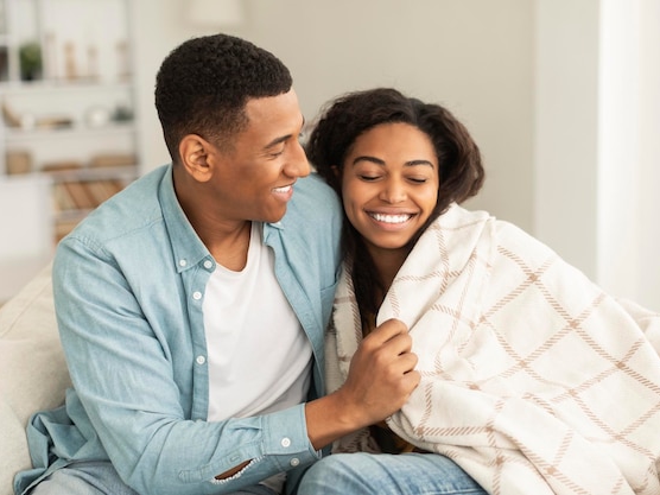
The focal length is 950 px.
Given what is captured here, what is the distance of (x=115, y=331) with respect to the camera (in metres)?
1.53

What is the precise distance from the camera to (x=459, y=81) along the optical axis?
3.73 meters

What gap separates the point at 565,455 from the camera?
1436mm

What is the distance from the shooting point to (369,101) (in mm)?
1845

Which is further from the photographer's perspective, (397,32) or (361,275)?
(397,32)

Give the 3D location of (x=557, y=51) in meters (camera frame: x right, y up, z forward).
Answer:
(0.70, 0.60, 2.93)

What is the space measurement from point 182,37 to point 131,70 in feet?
1.45

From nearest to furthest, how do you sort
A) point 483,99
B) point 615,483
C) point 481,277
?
point 615,483 → point 481,277 → point 483,99

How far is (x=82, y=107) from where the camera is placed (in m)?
6.15

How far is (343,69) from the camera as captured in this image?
441 centimetres

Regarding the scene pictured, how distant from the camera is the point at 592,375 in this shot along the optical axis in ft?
5.29

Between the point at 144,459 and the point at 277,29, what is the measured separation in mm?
3848

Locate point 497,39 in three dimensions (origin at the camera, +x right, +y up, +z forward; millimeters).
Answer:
(627, 776, 3545)

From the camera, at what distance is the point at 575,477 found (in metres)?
1.42

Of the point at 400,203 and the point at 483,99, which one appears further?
the point at 483,99

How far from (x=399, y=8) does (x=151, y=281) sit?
2.71 metres

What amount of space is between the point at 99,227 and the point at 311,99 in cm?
316

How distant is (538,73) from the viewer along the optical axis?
3020 mm

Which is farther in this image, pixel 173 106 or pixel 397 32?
pixel 397 32

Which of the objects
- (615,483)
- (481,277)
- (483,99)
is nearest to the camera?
(615,483)

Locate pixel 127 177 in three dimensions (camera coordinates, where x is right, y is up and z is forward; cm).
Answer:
(-132, 46, 620)

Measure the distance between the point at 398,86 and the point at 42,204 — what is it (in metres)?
2.93

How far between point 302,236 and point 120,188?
179 inches
